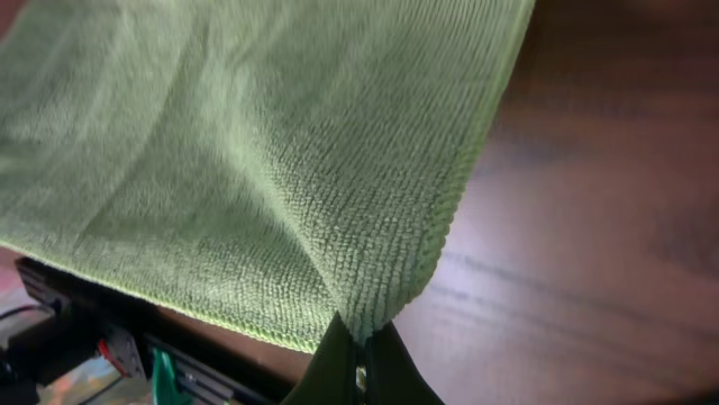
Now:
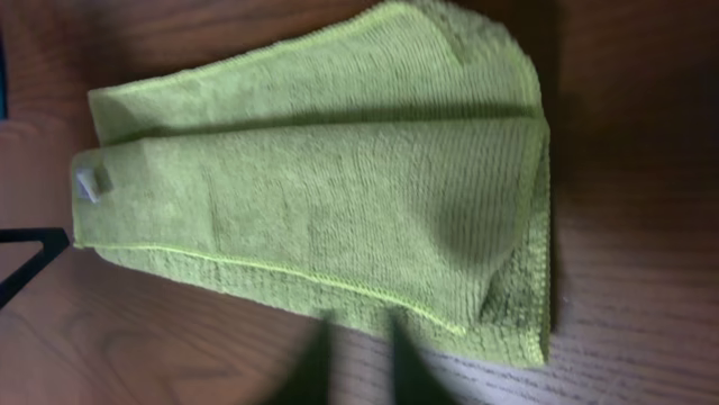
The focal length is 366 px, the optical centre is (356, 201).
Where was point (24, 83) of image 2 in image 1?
out of view
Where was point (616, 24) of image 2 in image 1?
out of view
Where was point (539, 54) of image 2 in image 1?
out of view
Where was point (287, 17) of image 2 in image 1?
out of view
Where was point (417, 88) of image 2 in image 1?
out of view
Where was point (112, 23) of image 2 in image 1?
out of view
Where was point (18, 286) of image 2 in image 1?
out of view
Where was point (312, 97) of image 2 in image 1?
out of view
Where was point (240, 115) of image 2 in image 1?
out of view
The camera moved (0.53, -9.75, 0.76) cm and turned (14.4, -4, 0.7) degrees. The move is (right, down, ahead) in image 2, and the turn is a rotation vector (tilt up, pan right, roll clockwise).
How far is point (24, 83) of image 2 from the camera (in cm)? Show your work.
In image 1: out of view, so can't triangulate
Estimated depth ≈ 37.3 cm
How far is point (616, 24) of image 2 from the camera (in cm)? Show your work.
In image 1: out of view, so can't triangulate
Estimated depth ≈ 10.8 cm
